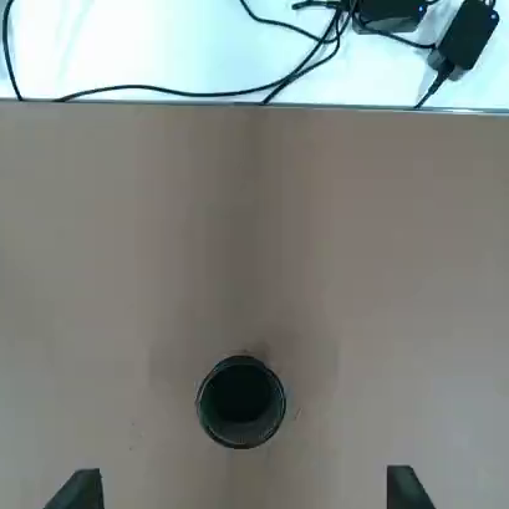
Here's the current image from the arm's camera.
1. Point to a pen holder, then give the depth in centimeters. It may not be in the frame, in which case answer null.
(242, 401), 55 cm
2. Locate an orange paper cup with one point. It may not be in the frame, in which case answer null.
null
